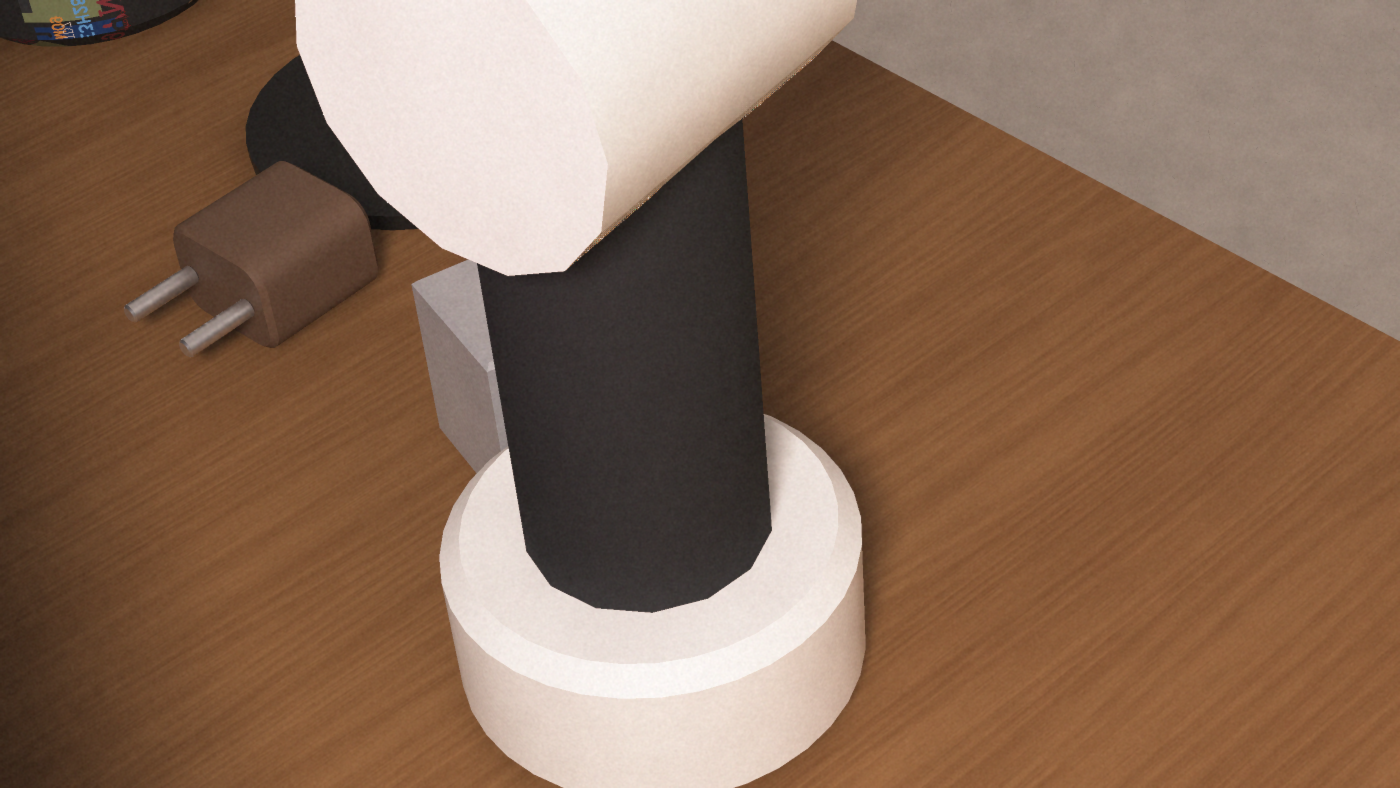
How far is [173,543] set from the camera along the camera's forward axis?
466mm

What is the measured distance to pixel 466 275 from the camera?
45.8cm

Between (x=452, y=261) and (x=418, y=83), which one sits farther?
(x=452, y=261)

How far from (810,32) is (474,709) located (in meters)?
0.145

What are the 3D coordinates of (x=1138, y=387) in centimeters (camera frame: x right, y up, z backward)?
(9.0, 0.1, -48.0)

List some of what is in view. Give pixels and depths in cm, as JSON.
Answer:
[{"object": "plug", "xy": [267, 258], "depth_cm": 49.5}]

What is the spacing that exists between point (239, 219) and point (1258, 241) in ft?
5.180

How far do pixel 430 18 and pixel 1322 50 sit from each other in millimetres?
1983

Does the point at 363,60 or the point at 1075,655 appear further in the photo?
the point at 1075,655

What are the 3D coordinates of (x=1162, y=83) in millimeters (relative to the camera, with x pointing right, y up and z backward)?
(427, 286, -2157)

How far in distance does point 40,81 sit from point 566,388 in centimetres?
28.7

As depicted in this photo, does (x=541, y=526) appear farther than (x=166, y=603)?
No

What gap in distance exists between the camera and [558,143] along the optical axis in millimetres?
312

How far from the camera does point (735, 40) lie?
324 mm

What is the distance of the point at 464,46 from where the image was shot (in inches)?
12.31

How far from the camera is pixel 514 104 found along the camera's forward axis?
1.028 feet

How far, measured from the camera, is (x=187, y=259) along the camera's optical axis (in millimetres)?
510

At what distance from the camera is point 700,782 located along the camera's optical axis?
1.317 feet
